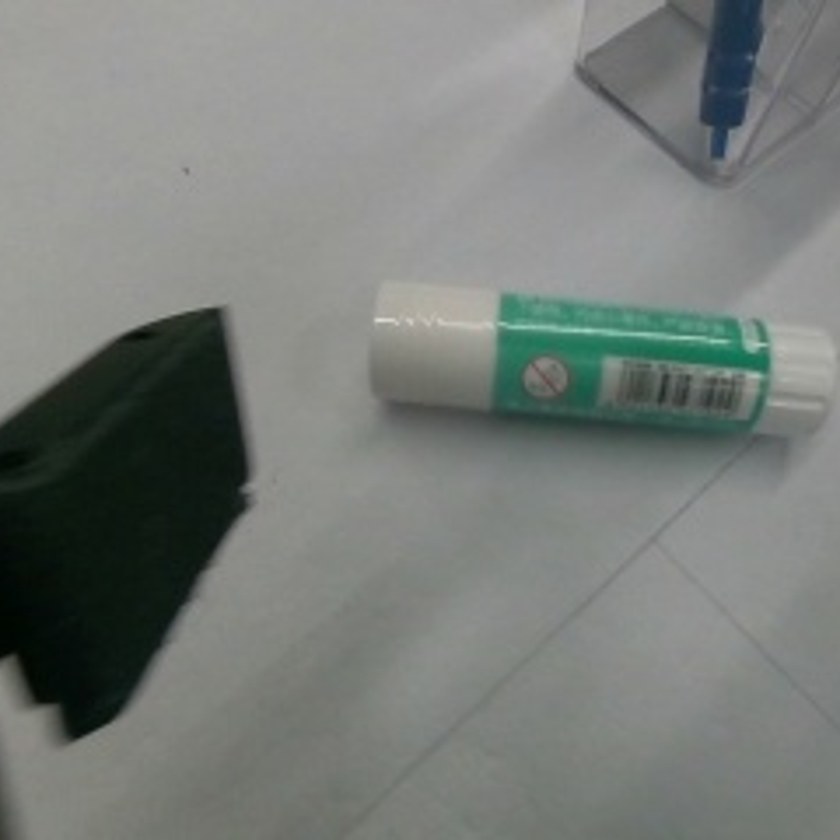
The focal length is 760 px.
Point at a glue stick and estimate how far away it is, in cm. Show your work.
Location: (603, 358)
Endpoints: (373, 339), (836, 386)
Apparent span = √((836 − 373)² + (386 − 339)²) = 465 px
Actual span ≈ 9.5 cm
Depth = focal length × actual span ÷ apparent span = 760 × 9.5 ÷ 465 = 15.5 cm
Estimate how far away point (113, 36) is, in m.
0.209
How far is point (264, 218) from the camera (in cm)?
19.0
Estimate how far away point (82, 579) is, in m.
0.066
